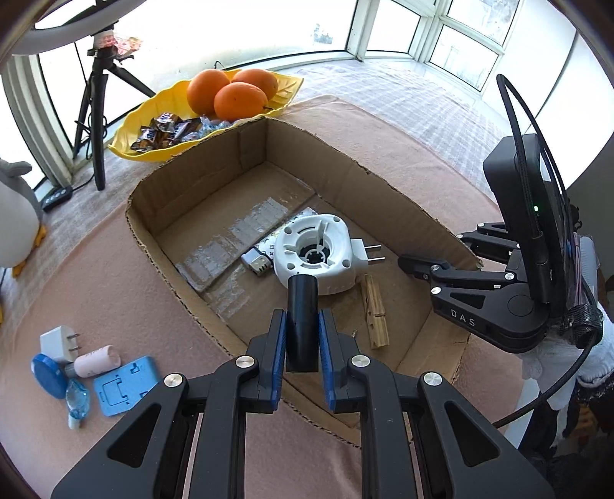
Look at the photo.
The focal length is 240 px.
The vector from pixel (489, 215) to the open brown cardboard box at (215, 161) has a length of 39 centimeters.
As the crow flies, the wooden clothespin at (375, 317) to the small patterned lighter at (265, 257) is 10 centimeters.
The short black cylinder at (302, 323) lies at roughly 11 centimeters from the camera.
